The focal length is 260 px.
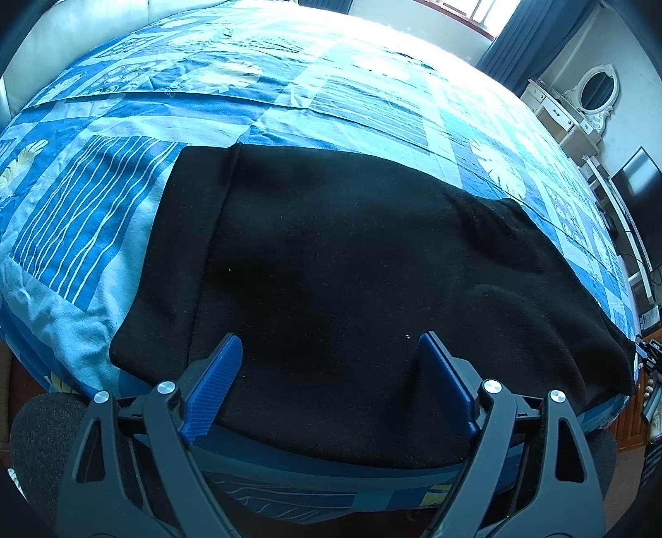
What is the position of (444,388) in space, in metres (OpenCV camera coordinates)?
(0.044, 0.046, 0.082)

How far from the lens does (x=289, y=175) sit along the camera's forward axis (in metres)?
0.151

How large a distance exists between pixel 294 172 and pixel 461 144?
27.4 cm

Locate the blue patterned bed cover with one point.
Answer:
(104, 199)

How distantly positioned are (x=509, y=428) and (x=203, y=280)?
140mm

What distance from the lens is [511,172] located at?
0.313 metres

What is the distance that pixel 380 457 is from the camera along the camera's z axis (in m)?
0.093

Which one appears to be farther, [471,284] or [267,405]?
[471,284]

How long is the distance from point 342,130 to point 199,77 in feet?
0.746

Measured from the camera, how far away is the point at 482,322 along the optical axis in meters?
0.143

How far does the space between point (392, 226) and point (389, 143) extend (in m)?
0.139

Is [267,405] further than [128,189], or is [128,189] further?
[128,189]

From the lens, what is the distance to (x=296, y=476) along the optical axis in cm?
9.8

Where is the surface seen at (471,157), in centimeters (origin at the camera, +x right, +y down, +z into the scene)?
(19.1, -14.7, 28.2)

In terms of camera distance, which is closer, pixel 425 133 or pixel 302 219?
pixel 302 219

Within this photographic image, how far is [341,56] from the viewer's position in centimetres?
37.3

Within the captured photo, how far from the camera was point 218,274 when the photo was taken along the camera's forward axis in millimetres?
122

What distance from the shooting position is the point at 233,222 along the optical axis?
0.431ft
